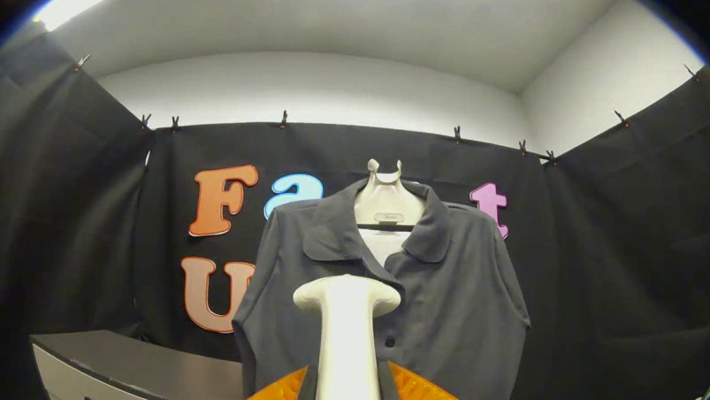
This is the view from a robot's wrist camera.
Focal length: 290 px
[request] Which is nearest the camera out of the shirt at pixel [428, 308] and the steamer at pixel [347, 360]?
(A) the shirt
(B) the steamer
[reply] B
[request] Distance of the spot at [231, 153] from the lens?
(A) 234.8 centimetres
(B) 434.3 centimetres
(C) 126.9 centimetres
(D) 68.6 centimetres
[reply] C
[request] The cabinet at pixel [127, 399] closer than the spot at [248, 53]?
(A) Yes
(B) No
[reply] A
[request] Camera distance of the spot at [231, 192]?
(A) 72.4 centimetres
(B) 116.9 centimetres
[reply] B
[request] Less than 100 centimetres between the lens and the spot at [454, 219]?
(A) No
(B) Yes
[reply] B
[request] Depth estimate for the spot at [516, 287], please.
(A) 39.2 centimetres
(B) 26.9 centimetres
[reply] A
